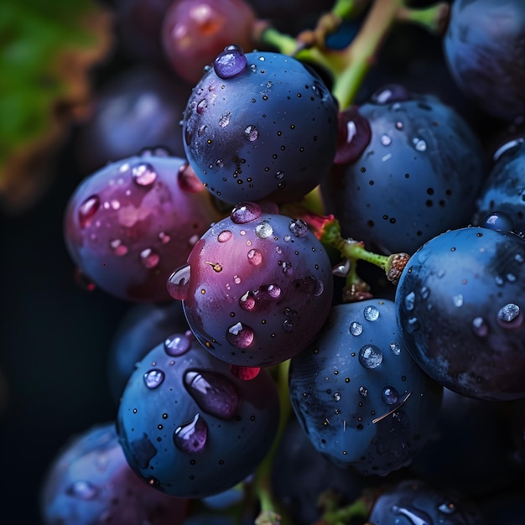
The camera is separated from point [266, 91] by 0.103 m.
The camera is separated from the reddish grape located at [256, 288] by 0.099 m.
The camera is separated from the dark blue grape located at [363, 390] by 0.103 m.
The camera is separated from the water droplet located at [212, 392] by 0.108 m.
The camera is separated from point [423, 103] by 0.118 m.
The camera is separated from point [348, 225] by 0.115 m.
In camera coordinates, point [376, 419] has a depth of 0.103 m.
